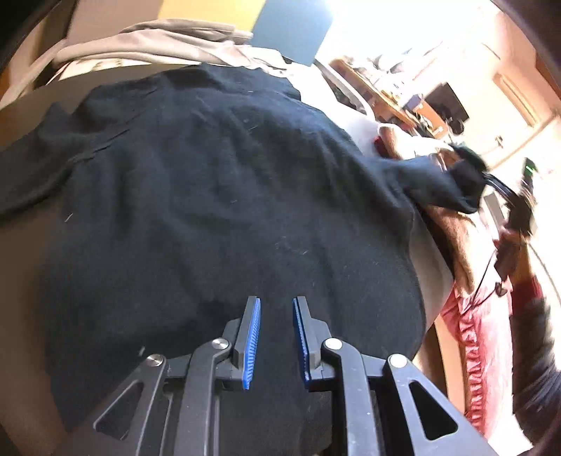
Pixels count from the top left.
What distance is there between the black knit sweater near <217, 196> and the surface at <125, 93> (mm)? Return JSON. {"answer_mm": 207}
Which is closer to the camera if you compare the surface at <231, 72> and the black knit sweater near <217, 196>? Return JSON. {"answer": "black knit sweater near <217, 196>"}
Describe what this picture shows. A dark long-sleeved garment is spread out on a surface in front of a two-fingered gripper, while another gripper at the right holds the end of one sleeve and a cluttered room is visible in the background.
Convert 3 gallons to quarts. 12 quarts
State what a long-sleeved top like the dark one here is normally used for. It is worn on the upper body for warmth and covering.
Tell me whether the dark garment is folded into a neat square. No, the dark garment is spread out with its sleeves extended.
